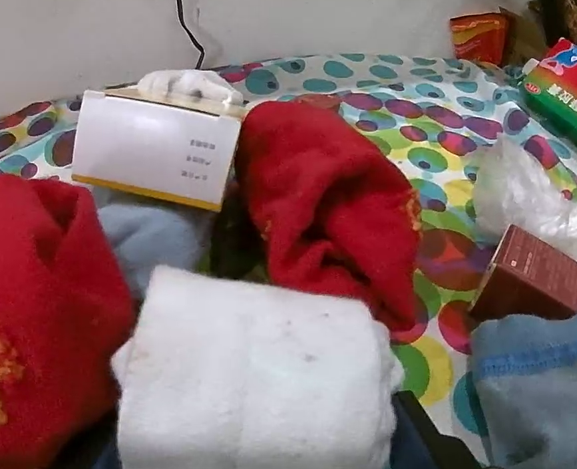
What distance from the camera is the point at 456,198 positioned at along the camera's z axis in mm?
196

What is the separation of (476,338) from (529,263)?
0.110ft

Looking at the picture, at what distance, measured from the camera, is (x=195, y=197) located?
4.83 inches

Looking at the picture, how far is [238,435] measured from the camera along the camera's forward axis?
72mm

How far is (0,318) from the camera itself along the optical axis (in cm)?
6.1

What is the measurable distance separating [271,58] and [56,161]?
18.8 cm

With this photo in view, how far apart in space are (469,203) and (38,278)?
19.1 centimetres

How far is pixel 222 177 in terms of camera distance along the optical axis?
122 mm

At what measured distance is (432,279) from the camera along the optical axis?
6.22 inches

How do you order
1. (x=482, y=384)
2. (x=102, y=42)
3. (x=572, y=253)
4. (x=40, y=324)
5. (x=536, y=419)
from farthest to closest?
(x=102, y=42) > (x=572, y=253) > (x=482, y=384) > (x=536, y=419) > (x=40, y=324)

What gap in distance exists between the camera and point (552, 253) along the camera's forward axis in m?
0.130

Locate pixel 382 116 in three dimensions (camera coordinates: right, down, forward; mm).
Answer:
(61, -77, 253)

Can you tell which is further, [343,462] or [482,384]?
[482,384]

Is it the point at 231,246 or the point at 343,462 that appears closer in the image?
the point at 343,462

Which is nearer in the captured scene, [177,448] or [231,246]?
[177,448]

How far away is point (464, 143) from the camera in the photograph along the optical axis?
23.6 centimetres

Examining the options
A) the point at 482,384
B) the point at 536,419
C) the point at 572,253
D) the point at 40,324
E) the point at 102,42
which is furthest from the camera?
the point at 102,42

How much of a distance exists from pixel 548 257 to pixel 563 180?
97 mm

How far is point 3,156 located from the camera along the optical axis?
0.736 ft

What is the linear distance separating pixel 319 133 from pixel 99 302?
8.1 centimetres

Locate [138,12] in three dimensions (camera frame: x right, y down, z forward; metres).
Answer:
(-0.103, -0.163, 0.249)

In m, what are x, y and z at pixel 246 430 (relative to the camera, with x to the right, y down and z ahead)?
(-0.008, 0.038, 0.073)

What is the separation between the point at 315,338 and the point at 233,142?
0.207ft
